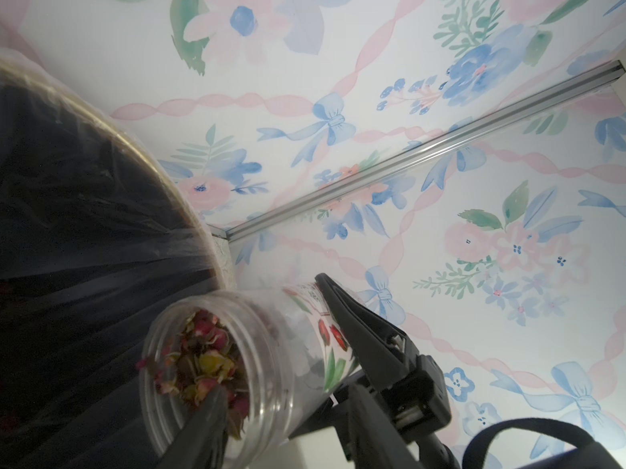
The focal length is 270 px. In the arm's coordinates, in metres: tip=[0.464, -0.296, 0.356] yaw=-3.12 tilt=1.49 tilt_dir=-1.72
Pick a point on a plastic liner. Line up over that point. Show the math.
Plastic liner: pixel (45, 204)
Going straight down, the gripper lands at: (284, 397)
Error right in the picture: about -0.082 m
Error up in the picture: about 0.113 m
Picture right, in the arm's axes = (cos(yaw), sin(yaw)) = (cos(-3.12), sin(-3.12)) = (-1.000, -0.022)
Picture up, in the arm's axes = (-sin(yaw), cos(yaw)) = (0.022, -1.000)
Move = error right * picture right + error up * picture up = -0.082 * (-1.000, -0.022) + 0.113 * (0.022, -1.000) = (0.084, -0.111) m
Goal = tip + move = (0.464, -0.296) + (0.084, -0.111) = (0.548, -0.407) m
Length of the move = sqrt(0.084^2 + (-0.111)^2) = 0.139 m
Already lined up (within 0.02 m)? 0.139 >= 0.02, so no
